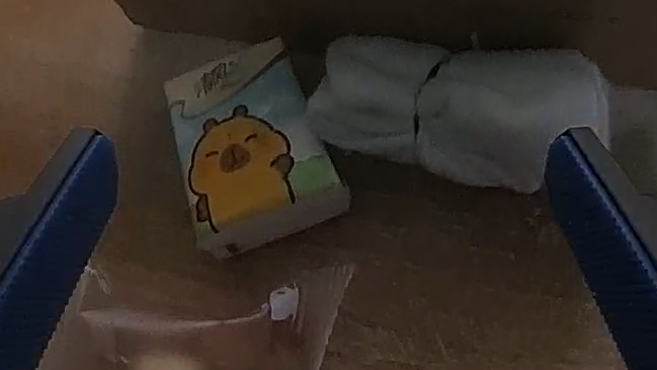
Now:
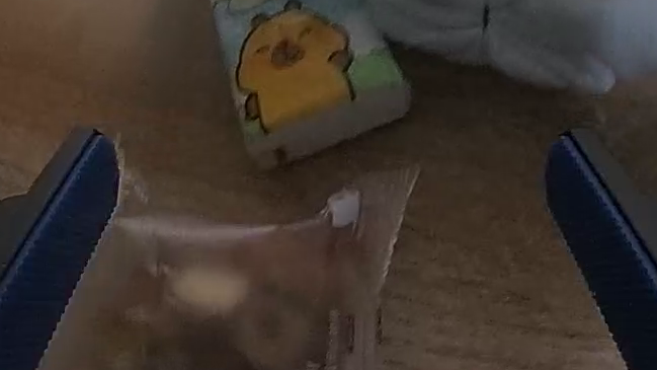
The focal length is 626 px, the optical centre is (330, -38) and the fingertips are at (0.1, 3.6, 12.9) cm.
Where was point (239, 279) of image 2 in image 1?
[191, 365]
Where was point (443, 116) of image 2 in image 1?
[384, 211]
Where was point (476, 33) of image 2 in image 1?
[408, 139]
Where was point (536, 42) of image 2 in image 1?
[463, 147]
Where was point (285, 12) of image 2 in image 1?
[233, 118]
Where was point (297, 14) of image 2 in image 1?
[243, 120]
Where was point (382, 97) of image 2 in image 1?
[320, 199]
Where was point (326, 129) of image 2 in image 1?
[272, 226]
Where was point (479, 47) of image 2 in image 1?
[411, 151]
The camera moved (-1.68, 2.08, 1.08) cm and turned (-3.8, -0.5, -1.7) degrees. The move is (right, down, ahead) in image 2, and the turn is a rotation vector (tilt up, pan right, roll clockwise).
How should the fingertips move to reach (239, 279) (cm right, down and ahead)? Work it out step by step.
Match in image 1: (191, 365)
Lens distortion: too large to triangulate
Depth by eye ≈ 14.6 cm
Right of the camera ≈ -2.4 cm
Down from the camera ≈ 8.2 cm
Offset = (right, down, depth) - fingertips = (-2.4, 8.2, 14.6) - (0.1, 3.6, 12.9) = (-2.5, 4.6, 1.7) cm
Between the fingers? no
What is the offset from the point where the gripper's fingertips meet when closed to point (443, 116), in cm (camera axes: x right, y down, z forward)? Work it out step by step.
Match in image 1: (384, 211)
Lens distortion: large, but it mostly cancels out here
Corrected for the turn = (384, 211) rotated by (3.8, 0.5, 1.7) degrees = (382, 166)
Disparity in x = 382 - 443 = -61 px
Pixels from centre = 382 - 330 = 52 px
Depth = (focal length × move right - pixels from centre × move ahead) / disparity = (626 × (-1.68) - 52 × 1.08) / (-61) = (-1051.68 - 56.16) / (-61) = -1107.84 / (-61) = 18.2 cm
Right of the camera ≈ 3.4 cm
Down from the camera ≈ 4.6 cm
Offset = (right, down, depth) - fingertips = (3.4, 4.6, 18.2) - (0.1, 3.6, 12.9) = (3.3, 1.0, 5.3) cm
Between the fingers? no
